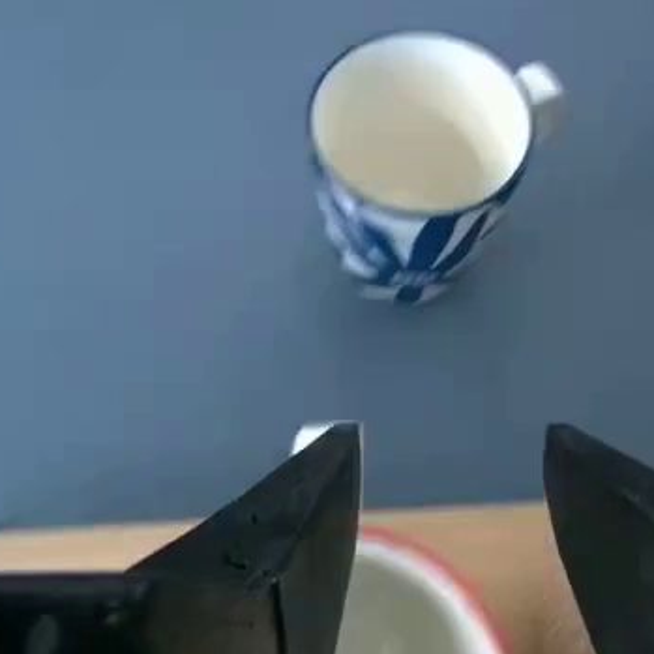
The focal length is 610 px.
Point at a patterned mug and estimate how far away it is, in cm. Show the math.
Position in the image: (433, 120)
Edge pixels: (313, 96), (501, 209)
Span in the image = √((501 − 313)² + (209 − 96)²) = 219 px
True span ≈ 8.4 cm
Depth = focal length × true span ÷ span in the image = 610 × 8.4 ÷ 219 = 23.4 cm
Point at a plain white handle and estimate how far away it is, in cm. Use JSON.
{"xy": [536, 77], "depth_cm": 25.2}
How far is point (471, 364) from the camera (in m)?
0.310
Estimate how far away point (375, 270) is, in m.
0.268
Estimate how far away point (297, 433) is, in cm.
29.4
